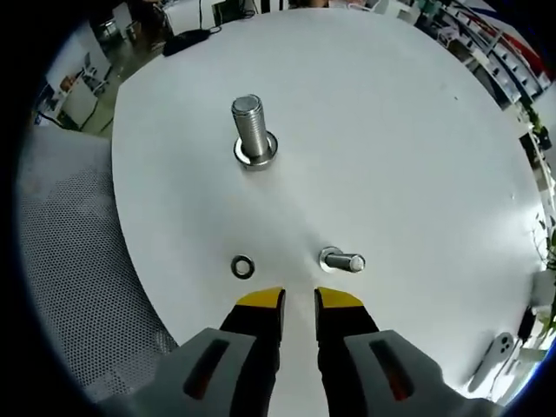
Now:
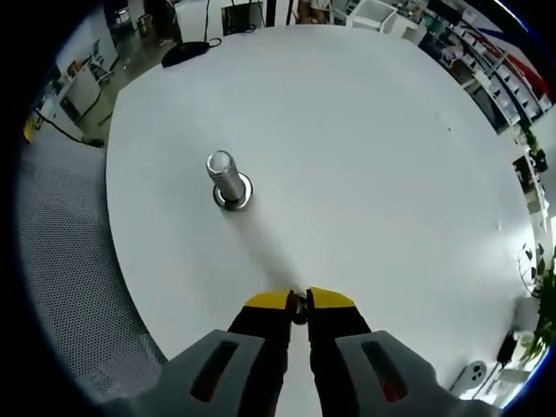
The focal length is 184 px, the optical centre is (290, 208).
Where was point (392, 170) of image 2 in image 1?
[407, 130]
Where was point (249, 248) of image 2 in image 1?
[275, 207]
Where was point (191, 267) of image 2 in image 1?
[209, 236]
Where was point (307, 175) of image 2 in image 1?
[327, 133]
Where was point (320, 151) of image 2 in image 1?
[336, 112]
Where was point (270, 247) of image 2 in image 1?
[298, 204]
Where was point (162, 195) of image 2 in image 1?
[174, 165]
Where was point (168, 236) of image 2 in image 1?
[183, 206]
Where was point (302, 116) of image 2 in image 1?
[314, 83]
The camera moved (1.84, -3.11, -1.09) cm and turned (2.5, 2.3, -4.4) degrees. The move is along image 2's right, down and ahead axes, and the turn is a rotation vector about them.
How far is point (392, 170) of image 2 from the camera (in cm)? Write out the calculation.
Same point in image 1: (407, 130)
Lens distortion: too large to triangulate
Estimated depth ≈ 19.8 cm
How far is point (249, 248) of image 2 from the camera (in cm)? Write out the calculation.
Same point in image 1: (275, 207)
Lens distortion: small
Corrected for the turn = (275, 207) rotated by (-2.5, -2.3, 4.4) degrees = (267, 214)
Shift in y = 214 − 248 = -34 px
Pixels from centre = 214 − 208 = 6 px
Depth = (focal length × move down − pixels from centre × move ahead) / shift = (184 × (-3.11) − 6 × (-1.09)) / (-34) = (-572.24 − (-6.54)) / (-34) = -565.7 / (-34) = 16.6 cm
